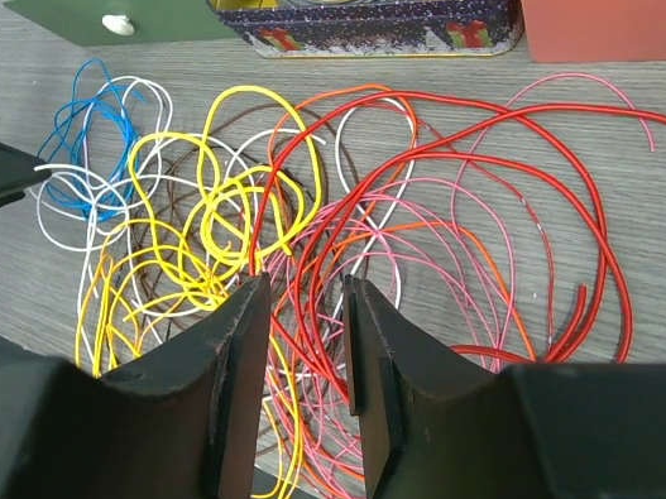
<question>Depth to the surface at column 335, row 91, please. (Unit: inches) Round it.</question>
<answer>11 in</answer>
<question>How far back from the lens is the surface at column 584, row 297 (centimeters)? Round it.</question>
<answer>22 cm</answer>
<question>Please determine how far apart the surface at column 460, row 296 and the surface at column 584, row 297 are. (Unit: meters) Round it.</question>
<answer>0.06 m</answer>
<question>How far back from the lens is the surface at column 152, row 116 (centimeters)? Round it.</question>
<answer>36 cm</answer>
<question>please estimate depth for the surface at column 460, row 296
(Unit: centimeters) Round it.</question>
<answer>25 cm</answer>
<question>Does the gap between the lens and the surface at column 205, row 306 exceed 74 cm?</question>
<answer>No</answer>
